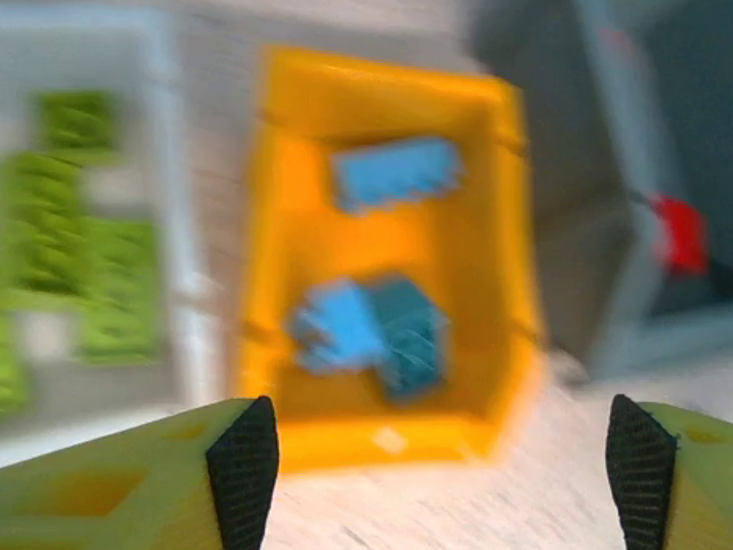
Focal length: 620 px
Can I get the width of the yellow bin, in inches? Format: JSON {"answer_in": 4.8}
What's the z-distance of the yellow bin from the camera, in inches? Format: JSON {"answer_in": 12.7}
From the image, estimate how long the yellow bin really is. Report lengths in inches. Format: JSON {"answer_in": 7.0}
